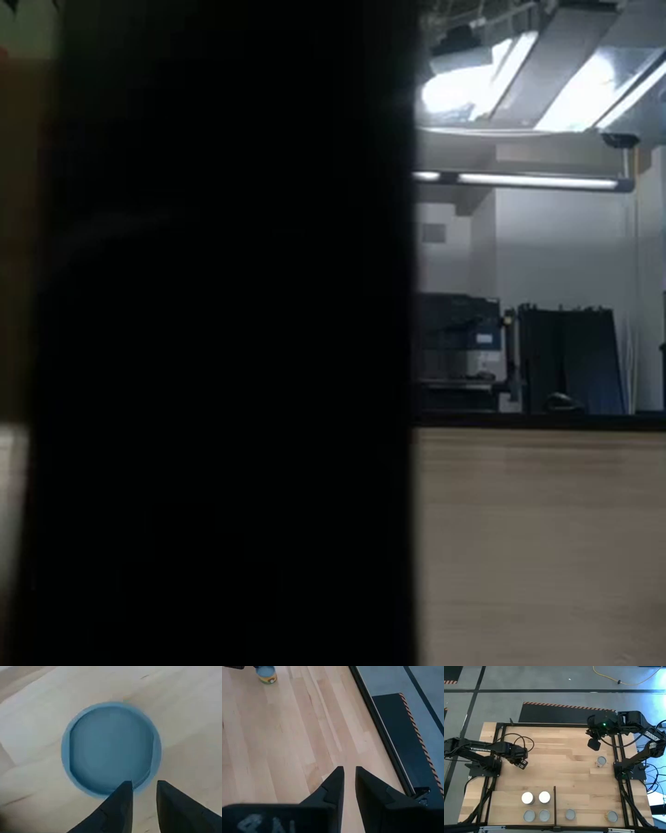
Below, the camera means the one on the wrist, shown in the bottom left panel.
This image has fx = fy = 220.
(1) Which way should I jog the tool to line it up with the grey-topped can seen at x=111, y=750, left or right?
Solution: Left
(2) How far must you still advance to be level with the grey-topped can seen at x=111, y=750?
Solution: Around 4.3 centimetres
